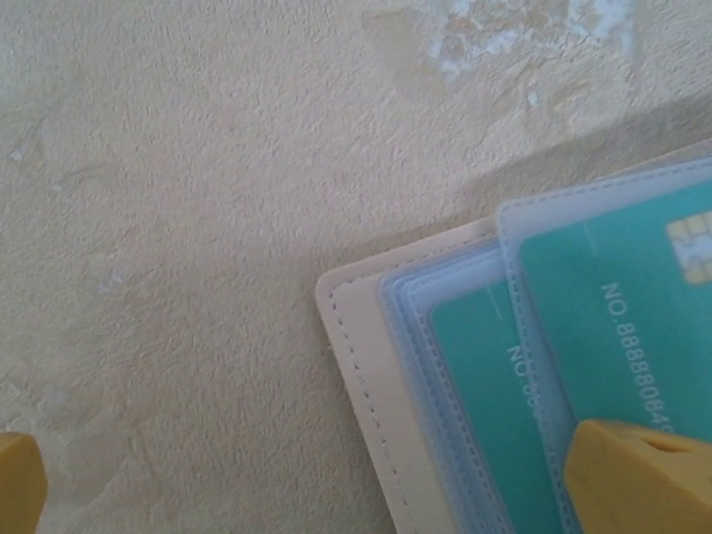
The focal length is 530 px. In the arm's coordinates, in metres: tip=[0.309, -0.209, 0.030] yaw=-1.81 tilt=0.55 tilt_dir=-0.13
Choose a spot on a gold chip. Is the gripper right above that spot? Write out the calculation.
Gold chip: at (699, 249)
Going straight down, the gripper lands at: (304, 429)
Offset right in the image ≈ 0.065 m
Offset up in the image ≈ 0.034 m
Image right, in the arm's axes = (cos(yaw), sin(yaw)) = (cos(-1.81), sin(-1.81)) = (-0.237, -0.972)
Image up, in the arm's axes = (-sin(yaw), cos(yaw)) = (0.972, -0.237)
Move = offset right · image right + offset up · image up = 0.065 · (-0.237, -0.972) + 0.034 · (0.972, -0.237) = (0.018, -0.071) m
Goal = tip + move = (0.309, -0.209) + (0.018, -0.071) = (0.327, -0.280) m
Length of the move = √(0.018² + (-0.071)²) = 0.073 m
Lined up (within 0.02 m)? 0.073 ≥ 0.02, so no
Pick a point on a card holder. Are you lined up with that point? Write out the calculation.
Card holder: at (358, 397)
Going straight down, the gripper lands at: (304, 429)
Offset right in the image ≈ 0.011 m
Offset up in the image ≈ 0.007 m
Image right, in the arm's axes = (cos(yaw), sin(yaw)) = (cos(-1.81), sin(-1.81)) = (-0.237, -0.972)
Image up, in the arm's axes = (-sin(yaw), cos(yaw)) = (0.972, -0.237)
Move = offset right · image right + offset up · image up = 0.011 · (-0.237, -0.972) + 0.007 · (0.972, -0.237) = (0.004, -0.012) m
Goal = tip + move = (0.309, -0.209) + (0.004, -0.012) = (0.313, -0.221) m
Length of the move = √(0.004² + (-0.012)²) = 0.013 m
Lined up (within 0.02 m)? 0.013 < 0.02, so yes
